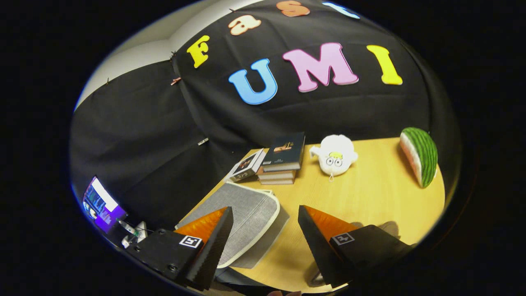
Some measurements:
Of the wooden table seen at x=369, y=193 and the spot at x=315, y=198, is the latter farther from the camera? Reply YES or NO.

YES

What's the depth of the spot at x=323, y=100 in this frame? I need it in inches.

25.8 inches

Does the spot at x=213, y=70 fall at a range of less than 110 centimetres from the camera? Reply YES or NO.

YES

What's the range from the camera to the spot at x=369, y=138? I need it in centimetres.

65.9 centimetres

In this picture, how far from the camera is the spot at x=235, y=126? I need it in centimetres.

99.7 centimetres

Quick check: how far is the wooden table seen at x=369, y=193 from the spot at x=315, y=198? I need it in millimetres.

200 millimetres

